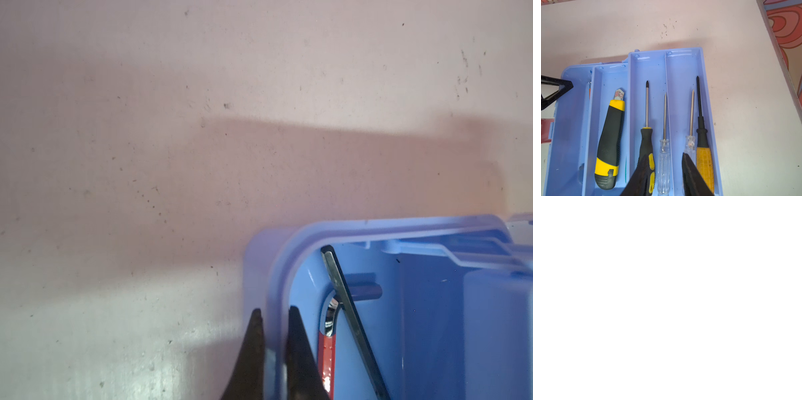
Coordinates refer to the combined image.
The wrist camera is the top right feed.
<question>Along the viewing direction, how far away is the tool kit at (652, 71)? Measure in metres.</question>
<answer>Approximately 0.21 m.</answer>
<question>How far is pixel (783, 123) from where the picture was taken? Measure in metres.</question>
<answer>The depth is 0.29 m.</answer>
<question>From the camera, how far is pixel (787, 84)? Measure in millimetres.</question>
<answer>Maybe 316 mm.</answer>
